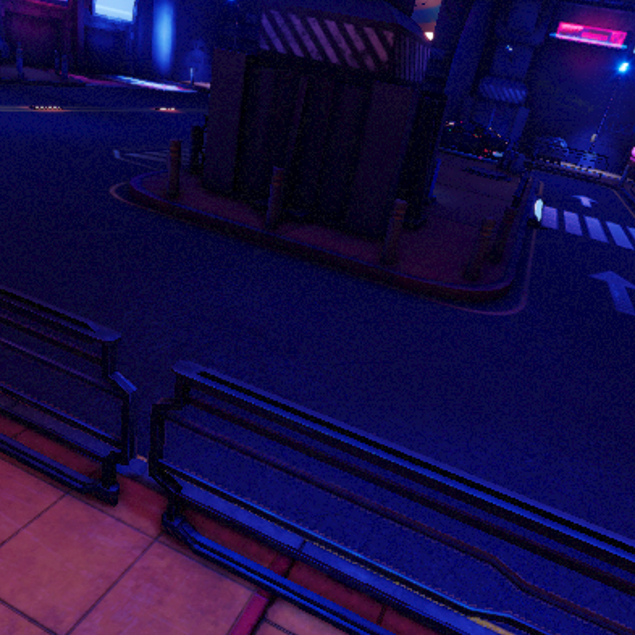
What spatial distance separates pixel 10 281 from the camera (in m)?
6.25

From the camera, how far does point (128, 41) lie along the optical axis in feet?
114

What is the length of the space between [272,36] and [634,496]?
9.57 metres

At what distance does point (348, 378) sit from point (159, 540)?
2840mm

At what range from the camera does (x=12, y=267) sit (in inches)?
260

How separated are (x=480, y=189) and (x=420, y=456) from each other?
55.5 ft

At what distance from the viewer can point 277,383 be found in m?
5.30

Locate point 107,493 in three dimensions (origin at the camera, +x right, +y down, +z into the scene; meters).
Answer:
(-1.32, 1.12, 3.29)

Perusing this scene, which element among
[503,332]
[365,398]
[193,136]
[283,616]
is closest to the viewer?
[283,616]

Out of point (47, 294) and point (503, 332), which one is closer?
point (47, 294)

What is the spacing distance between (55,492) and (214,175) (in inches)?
337

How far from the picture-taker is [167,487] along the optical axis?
3055mm

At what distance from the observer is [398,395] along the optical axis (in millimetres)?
5502

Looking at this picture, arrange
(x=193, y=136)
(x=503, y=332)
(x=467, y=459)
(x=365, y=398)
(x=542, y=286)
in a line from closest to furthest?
(x=467, y=459) → (x=365, y=398) → (x=503, y=332) → (x=542, y=286) → (x=193, y=136)

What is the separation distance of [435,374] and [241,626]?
384 centimetres

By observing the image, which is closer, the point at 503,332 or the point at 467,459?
the point at 467,459

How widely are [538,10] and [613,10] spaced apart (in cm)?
490

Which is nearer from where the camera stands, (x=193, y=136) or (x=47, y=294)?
(x=47, y=294)

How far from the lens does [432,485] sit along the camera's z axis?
228 cm

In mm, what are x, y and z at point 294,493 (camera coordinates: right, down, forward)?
(-171, 1362, 3992)

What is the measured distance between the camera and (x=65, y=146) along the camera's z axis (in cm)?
1314

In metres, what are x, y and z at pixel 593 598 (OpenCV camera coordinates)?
(1.94, 1.98, 3.58)

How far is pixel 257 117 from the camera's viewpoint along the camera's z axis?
10227mm
